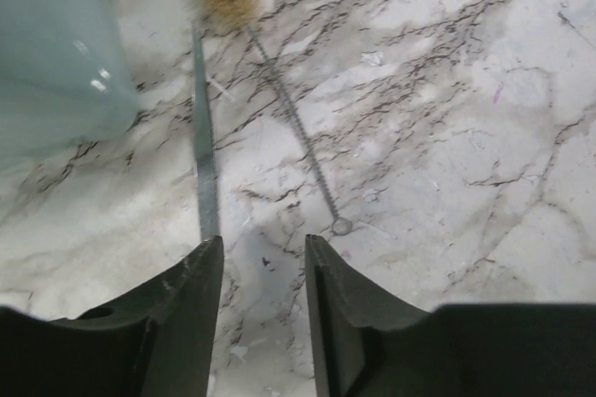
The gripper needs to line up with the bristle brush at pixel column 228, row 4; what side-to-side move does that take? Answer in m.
Left 0.019 metres
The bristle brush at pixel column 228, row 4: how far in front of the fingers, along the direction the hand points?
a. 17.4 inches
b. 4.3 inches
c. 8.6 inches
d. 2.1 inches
b
